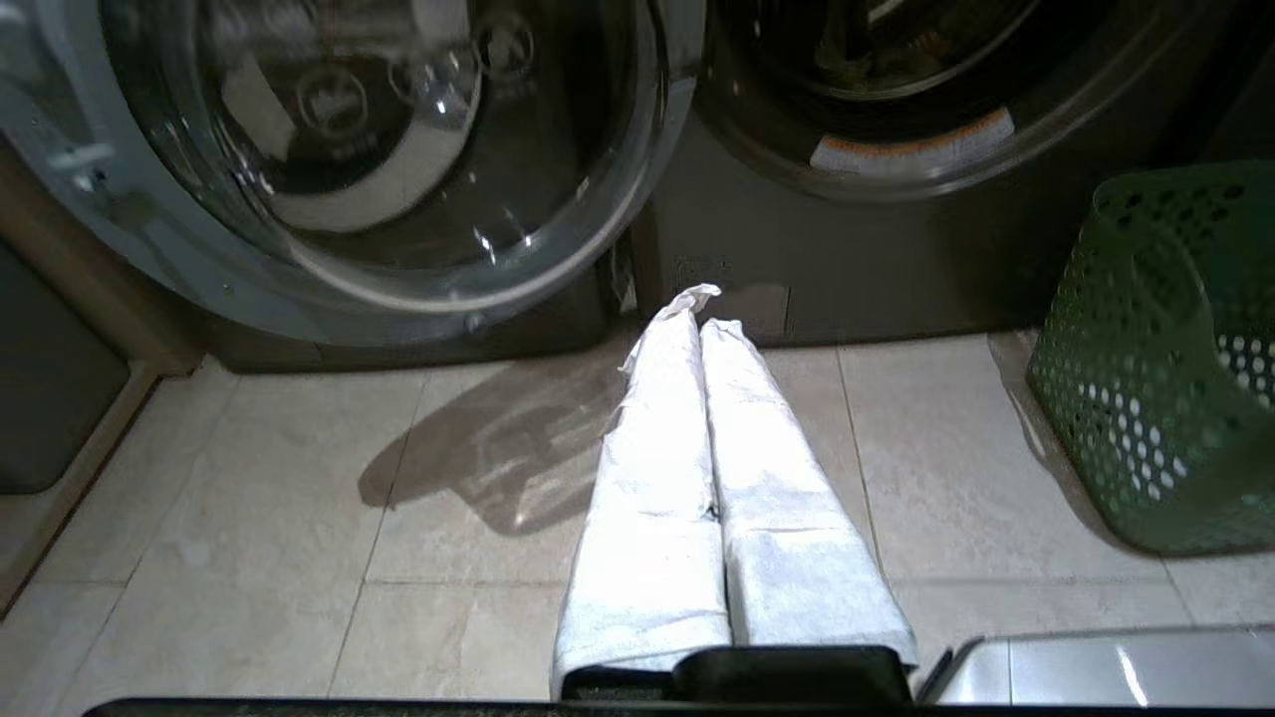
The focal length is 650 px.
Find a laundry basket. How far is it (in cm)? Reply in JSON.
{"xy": [1152, 359], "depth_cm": 67.5}
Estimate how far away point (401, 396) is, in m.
1.057
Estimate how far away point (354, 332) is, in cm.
61.2
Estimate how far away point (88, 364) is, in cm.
98.2
